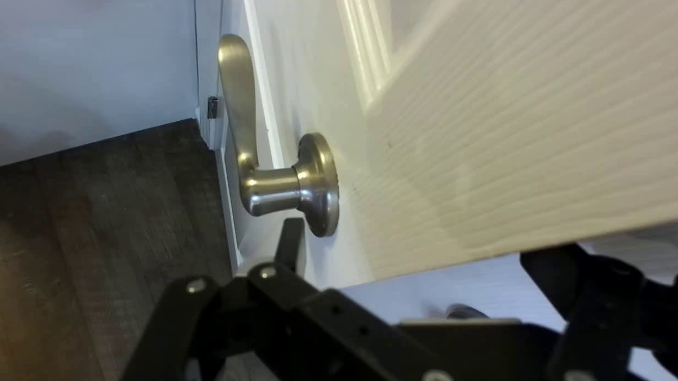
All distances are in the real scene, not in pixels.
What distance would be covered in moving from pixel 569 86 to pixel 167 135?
1.218 meters

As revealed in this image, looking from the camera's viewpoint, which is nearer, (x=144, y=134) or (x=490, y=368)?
(x=490, y=368)

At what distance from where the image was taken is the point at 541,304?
19.8cm

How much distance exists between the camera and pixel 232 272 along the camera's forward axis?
1.127 m

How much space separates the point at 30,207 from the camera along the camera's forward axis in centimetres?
102.3

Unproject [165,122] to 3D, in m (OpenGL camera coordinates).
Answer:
(-0.499, 0.195, -1.166)

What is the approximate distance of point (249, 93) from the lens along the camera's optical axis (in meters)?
0.256

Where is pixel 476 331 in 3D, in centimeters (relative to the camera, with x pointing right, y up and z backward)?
(3.2, -3.3, -9.3)

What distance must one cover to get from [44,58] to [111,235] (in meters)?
0.476

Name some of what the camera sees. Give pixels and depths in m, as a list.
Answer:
- silver lever handle [273, 189]: 0.237 m

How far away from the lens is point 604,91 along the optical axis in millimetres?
81

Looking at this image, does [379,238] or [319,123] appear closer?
[379,238]

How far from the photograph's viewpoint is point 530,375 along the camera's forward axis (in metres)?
0.081

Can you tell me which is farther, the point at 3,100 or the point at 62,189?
the point at 62,189

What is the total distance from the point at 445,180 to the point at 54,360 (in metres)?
1.151

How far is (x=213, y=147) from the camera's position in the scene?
116.8 cm

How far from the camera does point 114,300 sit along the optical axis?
1.023 m

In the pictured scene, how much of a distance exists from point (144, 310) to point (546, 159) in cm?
113.4
